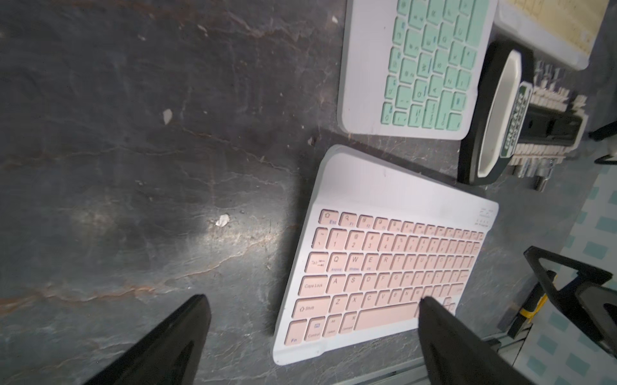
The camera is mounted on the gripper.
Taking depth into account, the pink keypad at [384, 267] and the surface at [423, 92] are 5.6 inches apart.
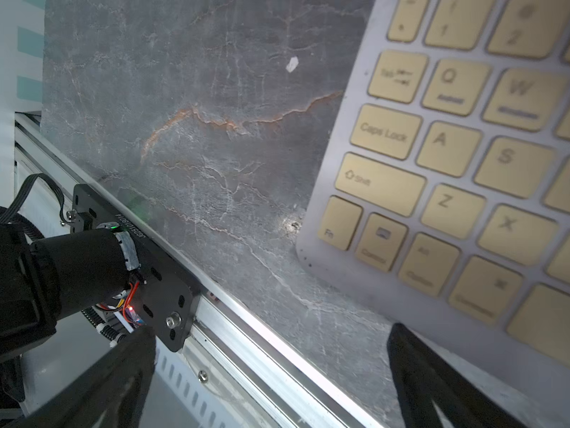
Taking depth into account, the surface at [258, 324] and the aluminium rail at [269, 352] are 0.8 inches apart.
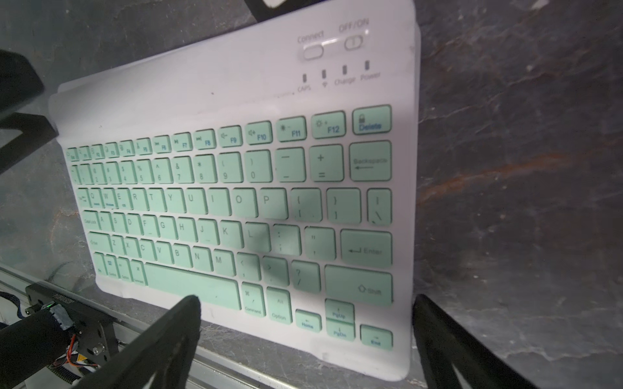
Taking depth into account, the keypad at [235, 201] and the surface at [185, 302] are 1.9 inches apart.
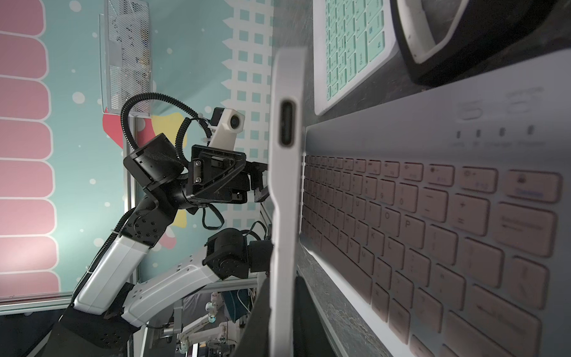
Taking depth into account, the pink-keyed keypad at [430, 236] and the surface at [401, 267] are 1.2 inches apart.
